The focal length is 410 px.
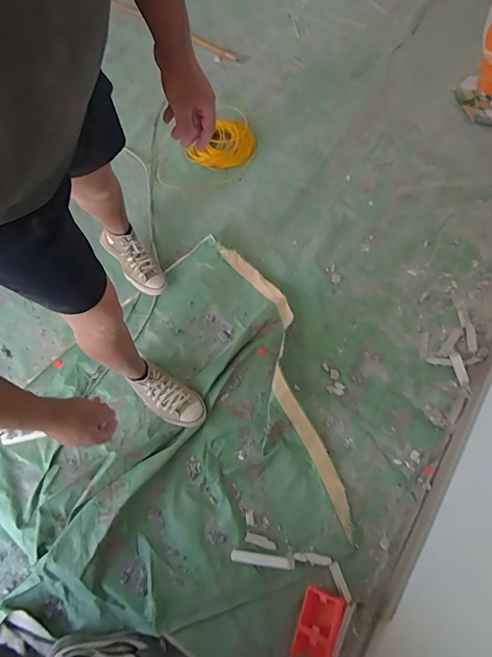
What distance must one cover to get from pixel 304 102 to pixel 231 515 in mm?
1604

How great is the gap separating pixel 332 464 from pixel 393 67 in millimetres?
1689

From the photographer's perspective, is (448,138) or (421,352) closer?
(421,352)

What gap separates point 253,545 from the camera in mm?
1028

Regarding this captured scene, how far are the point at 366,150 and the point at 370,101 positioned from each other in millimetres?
309

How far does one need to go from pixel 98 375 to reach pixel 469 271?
1.241m

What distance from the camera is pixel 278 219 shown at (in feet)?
4.750

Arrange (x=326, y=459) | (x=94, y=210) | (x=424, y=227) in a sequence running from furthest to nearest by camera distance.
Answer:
(x=424, y=227) > (x=326, y=459) > (x=94, y=210)

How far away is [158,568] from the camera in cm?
101.0

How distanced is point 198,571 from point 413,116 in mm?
1829

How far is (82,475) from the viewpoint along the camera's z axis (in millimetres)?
1068

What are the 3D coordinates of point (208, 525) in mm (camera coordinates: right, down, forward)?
(-98, 510, 1049)

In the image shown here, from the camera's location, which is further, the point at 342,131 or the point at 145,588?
the point at 342,131

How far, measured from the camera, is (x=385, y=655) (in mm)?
1088

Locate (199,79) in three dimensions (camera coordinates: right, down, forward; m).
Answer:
(-0.063, -0.334, 0.546)

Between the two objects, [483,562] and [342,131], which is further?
[342,131]

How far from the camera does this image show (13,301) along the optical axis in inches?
49.96

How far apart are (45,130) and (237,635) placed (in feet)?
3.597

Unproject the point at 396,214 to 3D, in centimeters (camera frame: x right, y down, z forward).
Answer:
(53.4, -40.5, 144.1)

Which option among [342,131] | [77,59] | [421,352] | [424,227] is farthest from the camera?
[342,131]

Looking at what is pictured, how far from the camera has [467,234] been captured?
139.4 centimetres

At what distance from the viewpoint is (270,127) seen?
1.644 metres

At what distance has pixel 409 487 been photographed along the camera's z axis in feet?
3.565
